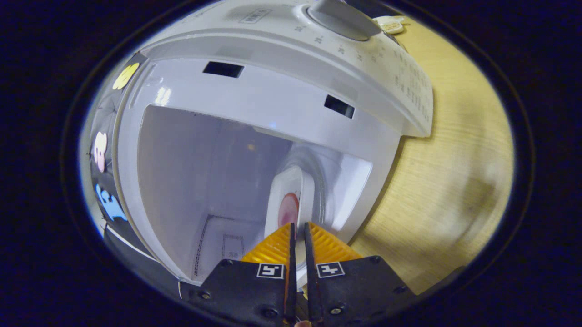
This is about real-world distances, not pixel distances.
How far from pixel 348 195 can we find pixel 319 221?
0.172 ft

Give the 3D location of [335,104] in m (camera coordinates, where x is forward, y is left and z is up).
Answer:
(0.090, -0.030, 0.049)

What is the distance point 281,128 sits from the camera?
8.6 centimetres

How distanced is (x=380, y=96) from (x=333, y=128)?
0.138 ft

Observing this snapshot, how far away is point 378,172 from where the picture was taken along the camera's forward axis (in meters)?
0.12

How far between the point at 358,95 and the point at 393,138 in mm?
70

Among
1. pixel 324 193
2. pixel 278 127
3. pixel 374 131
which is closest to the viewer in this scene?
pixel 278 127

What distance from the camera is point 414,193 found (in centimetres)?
10.3

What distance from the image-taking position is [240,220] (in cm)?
37.3

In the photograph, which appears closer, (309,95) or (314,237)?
(309,95)

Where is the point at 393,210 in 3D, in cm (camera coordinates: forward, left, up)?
(12.2, -10.8, -5.2)

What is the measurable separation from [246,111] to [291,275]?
10.7 cm

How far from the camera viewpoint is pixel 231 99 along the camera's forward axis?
0.233ft

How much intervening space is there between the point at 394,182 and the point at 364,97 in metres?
0.11

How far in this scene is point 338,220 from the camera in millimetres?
139

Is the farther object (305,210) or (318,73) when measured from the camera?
(305,210)

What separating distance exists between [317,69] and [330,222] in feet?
0.52

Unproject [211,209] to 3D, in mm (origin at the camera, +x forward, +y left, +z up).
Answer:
(338, 217, -131)

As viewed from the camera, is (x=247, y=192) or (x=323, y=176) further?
(x=247, y=192)

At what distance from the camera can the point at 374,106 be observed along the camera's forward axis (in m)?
0.08

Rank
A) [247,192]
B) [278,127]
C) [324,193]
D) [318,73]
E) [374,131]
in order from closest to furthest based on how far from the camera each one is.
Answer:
[318,73]
[278,127]
[374,131]
[324,193]
[247,192]

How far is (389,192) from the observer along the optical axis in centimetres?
13.4

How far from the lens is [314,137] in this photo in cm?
9.4
